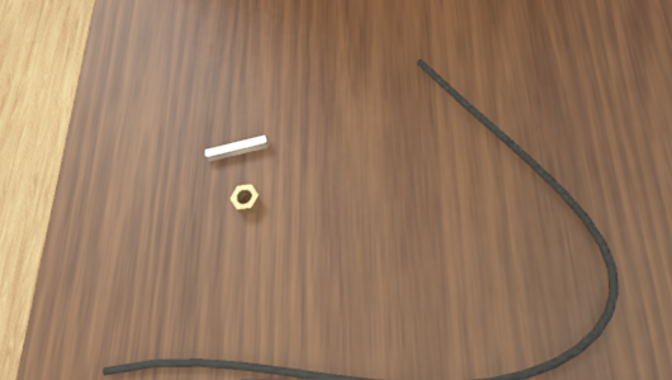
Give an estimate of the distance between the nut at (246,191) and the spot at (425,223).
11.6 centimetres
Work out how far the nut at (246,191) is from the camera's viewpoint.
44.0 centimetres
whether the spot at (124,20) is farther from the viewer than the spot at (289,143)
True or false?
true
